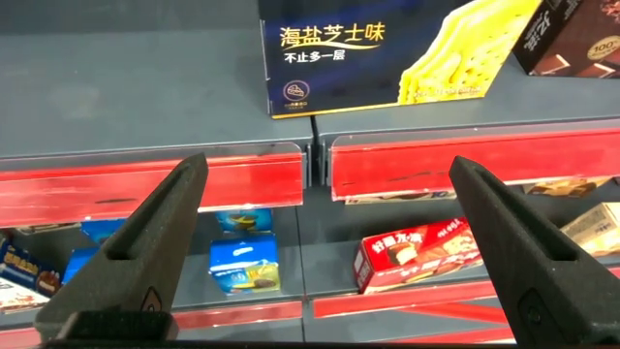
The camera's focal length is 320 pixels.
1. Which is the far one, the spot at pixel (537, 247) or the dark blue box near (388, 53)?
the dark blue box near (388, 53)
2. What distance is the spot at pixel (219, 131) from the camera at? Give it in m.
0.222 m
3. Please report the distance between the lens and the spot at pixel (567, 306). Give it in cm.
6.8 cm
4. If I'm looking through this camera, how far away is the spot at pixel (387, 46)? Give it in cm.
19.4 cm
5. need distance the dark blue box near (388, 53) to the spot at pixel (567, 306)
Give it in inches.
6.6 in
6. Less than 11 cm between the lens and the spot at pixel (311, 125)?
nope
